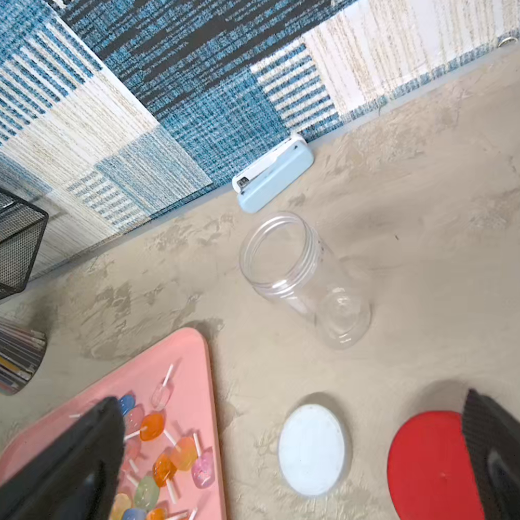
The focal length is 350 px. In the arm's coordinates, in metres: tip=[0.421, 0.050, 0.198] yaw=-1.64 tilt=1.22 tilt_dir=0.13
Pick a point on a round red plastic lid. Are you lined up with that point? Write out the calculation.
Round red plastic lid: pixel (431, 477)
Spot straight below the gripper: (425, 486)
Gap right in the image ≈ 0.004 m
Gap up in the image ≈ 0.003 m
Image right, in the arm's axes = (cos(yaw), sin(yaw)) = (cos(-1.64), sin(-1.64)) = (-0.069, -0.998)
Image up, in the arm's axes = (-sin(yaw), cos(yaw)) = (0.998, -0.069)
Move = gap right * image right + gap up * image up = 0.004 * (-0.069, -0.998) + 0.003 * (0.998, -0.069) = (0.003, -0.004) m
New position = tip + move = (0.421, 0.050) + (0.003, -0.004) = (0.424, 0.046) m
Length of the move = sqrt(0.003^2 + (-0.004)^2) = 0.005 m
Lined up (within 0.02 m)? 0.005 < 0.02, so yes
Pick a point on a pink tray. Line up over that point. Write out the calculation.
Pink tray: pixel (182, 349)
Spot straight below the gripper: (425, 486)
Gap right in the image ≈ -0.234 m
Gap up in the image ≈ 0.122 m
Image right, in the arm's axes = (cos(yaw), sin(yaw)) = (cos(-1.64), sin(-1.64)) = (-0.069, -0.998)
Image up, in the arm's axes = (-sin(yaw), cos(yaw)) = (0.998, -0.069)
Move = gap right * image right + gap up * image up = -0.234 * (-0.069, -0.998) + 0.122 * (0.998, -0.069) = (0.138, 0.225) m
New position = tip + move = (0.421, 0.050) + (0.138, 0.225) = (0.559, 0.275) m
Length of the move = sqrt(0.138^2 + 0.225^2) = 0.264 m
Lined up before moving (within 0.02 m)? 0.264 >= 0.02, so no
